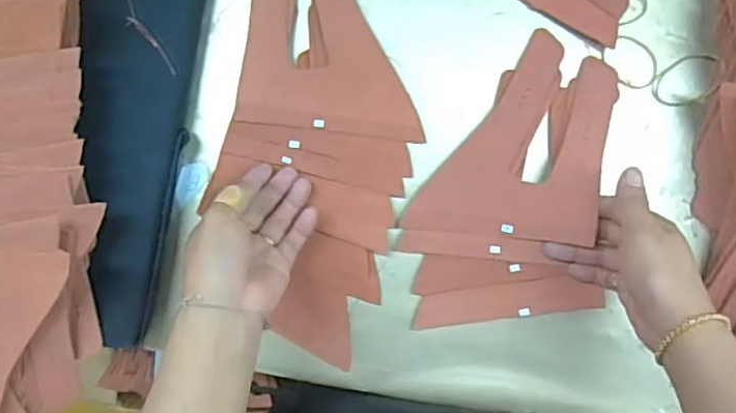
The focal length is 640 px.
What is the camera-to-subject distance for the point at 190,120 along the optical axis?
1.715 ft

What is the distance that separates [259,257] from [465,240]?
170 millimetres

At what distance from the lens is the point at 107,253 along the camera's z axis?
0.493 m

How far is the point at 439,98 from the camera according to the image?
0.523 meters

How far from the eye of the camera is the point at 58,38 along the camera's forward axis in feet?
1.461

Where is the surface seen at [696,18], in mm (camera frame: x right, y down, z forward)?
(259, -150, 516)

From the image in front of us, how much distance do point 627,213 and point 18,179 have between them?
433 mm

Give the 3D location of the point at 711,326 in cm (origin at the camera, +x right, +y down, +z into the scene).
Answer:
(20.6, 7.2, 39.9)

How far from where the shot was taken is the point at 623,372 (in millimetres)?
527

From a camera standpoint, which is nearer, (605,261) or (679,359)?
(679,359)

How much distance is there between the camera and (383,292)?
533 millimetres

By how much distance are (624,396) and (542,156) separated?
20.1cm

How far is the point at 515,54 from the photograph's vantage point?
516 mm

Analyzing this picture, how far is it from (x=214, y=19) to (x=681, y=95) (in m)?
0.384

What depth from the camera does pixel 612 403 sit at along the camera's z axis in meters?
0.522

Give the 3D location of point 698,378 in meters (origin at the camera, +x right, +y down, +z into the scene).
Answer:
(0.194, 0.101, 0.391)

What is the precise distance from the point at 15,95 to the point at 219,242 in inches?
7.71

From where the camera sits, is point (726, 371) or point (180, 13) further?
point (180, 13)

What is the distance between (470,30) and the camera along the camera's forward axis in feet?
1.711

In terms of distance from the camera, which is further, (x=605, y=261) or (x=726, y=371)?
(x=605, y=261)

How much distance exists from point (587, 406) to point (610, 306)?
8.1 centimetres
